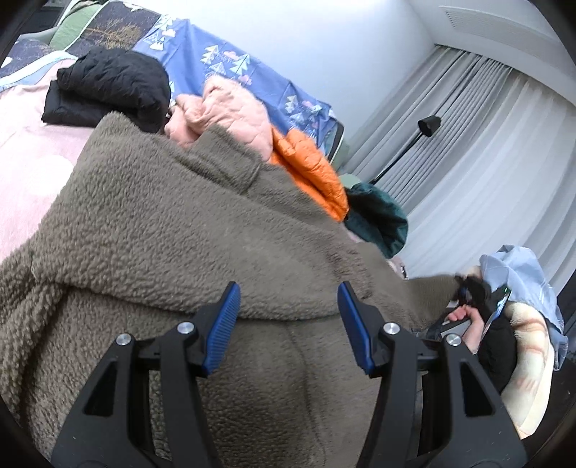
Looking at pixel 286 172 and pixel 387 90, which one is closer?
pixel 286 172

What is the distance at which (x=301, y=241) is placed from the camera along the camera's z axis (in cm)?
32.4

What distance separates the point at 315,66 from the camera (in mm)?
1241

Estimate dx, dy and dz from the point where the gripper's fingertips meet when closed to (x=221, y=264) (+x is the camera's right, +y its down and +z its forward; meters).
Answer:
(-0.061, -0.005, 0.061)

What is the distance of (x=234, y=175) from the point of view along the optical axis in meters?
0.315

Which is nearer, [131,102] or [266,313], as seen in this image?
[266,313]

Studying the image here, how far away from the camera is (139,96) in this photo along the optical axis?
0.234 metres

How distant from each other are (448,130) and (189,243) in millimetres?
1632

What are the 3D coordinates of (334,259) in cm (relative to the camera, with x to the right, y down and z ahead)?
(6.8, 4.3, 32.8)

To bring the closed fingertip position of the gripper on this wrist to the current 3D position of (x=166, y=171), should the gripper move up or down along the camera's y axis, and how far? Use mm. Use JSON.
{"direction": "up", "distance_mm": 100}

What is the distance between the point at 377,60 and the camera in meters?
1.309

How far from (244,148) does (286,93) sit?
1094 mm

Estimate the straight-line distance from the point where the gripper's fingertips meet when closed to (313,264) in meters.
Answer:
0.180

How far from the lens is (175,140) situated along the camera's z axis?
314 millimetres

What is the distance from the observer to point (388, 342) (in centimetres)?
7.0

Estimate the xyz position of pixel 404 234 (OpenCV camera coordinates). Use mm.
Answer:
(352, 13, 614)

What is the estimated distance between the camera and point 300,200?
0.407 metres

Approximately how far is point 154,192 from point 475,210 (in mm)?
1412

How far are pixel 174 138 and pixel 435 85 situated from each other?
6.339ft

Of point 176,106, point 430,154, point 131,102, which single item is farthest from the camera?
point 430,154

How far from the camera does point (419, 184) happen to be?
124.7cm

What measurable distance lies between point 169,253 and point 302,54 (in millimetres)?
1580

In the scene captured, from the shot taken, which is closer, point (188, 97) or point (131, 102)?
point (131, 102)

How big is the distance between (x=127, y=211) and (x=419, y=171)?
1544 millimetres

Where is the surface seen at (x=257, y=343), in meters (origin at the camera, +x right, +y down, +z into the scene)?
(-0.026, 0.095, 0.167)

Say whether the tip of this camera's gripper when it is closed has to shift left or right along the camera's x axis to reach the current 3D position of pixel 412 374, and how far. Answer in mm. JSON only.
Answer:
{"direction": "right", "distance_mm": 39}

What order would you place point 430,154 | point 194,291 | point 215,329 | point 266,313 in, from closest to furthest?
point 215,329 < point 194,291 < point 266,313 < point 430,154
